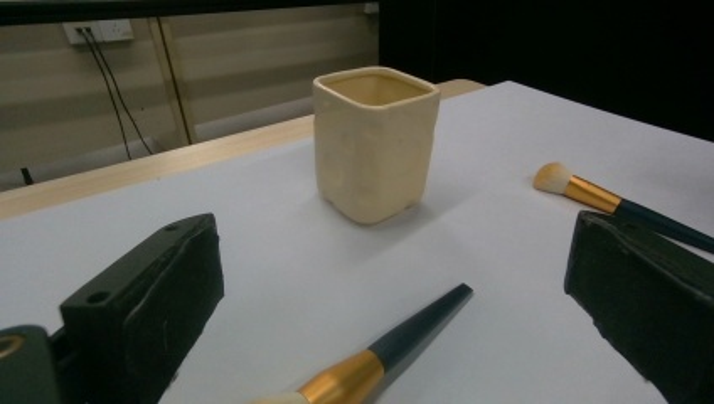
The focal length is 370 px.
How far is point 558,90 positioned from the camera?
1.134m

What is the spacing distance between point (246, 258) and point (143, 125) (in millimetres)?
1267

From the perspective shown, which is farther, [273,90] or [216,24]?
[273,90]

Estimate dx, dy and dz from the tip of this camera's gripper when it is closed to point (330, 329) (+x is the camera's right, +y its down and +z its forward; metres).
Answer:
(-0.026, 0.074, 0.117)

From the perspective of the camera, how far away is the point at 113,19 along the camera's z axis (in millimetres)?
833

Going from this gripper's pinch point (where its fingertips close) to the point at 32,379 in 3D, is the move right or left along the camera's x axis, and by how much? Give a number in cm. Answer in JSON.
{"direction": "left", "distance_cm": 5.2}

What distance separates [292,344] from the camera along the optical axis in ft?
0.722

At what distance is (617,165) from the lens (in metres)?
0.419

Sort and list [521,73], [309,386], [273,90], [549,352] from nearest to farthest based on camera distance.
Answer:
[309,386] → [549,352] → [521,73] → [273,90]

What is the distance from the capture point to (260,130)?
0.508 metres

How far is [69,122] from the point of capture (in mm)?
1145

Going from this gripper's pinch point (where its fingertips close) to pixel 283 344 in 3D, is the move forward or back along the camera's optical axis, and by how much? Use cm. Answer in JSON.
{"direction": "forward", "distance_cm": 10.7}

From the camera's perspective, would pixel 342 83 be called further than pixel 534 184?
No

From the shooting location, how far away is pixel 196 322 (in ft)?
0.253

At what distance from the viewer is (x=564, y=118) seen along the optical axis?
0.526 meters

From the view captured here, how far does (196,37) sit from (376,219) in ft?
4.252

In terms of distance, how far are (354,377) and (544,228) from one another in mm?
227

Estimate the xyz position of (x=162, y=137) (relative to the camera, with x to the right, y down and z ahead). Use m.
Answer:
(-0.727, -0.242, 1.364)

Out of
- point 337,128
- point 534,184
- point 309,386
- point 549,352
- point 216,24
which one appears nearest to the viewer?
point 309,386

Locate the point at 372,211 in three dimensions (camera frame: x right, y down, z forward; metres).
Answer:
(0.014, 0.008, 0.298)

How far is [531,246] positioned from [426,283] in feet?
0.336

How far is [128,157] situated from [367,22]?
47.66 inches

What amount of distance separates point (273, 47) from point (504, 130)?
126.7 centimetres

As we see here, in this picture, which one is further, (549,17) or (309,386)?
(549,17)

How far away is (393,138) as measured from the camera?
10.46 inches

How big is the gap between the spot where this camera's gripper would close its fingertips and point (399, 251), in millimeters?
183

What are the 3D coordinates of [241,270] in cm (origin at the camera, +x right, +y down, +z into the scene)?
(-8.4, 5.0, 26.8)
